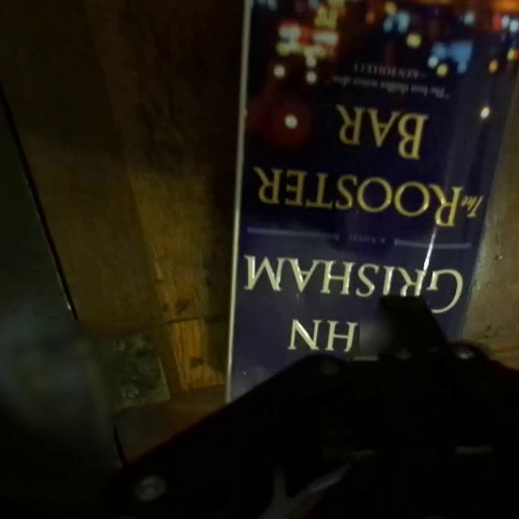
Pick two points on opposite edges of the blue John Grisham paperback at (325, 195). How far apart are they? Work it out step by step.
Actual size ≈ 9.9 cm
Edge pixels: (236, 191), (486, 204)
Size in pixels = √((486 - 236)² + (204 - 191)²) = 250 px
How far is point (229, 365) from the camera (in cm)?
22.7
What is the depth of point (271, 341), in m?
0.223
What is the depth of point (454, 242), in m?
0.215
